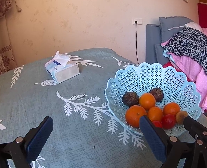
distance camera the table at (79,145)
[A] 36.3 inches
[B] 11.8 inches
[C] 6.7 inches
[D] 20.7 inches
C
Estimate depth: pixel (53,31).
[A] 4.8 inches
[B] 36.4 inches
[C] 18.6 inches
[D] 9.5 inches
B
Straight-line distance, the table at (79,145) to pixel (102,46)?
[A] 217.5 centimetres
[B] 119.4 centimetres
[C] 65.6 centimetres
B
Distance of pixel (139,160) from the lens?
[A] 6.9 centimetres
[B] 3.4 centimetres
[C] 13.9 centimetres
C
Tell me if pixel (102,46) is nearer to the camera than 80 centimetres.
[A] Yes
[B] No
B
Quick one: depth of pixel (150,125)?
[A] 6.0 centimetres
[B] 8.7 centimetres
B
